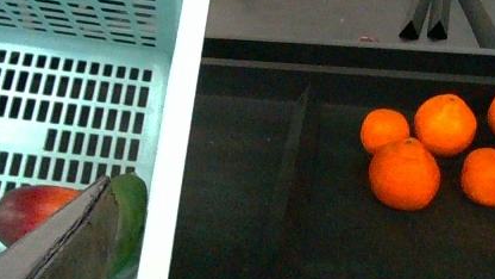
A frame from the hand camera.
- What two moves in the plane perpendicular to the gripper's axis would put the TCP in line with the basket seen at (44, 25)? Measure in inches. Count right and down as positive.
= (-8.5, 4.3)
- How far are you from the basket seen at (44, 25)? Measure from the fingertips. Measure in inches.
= 16.4
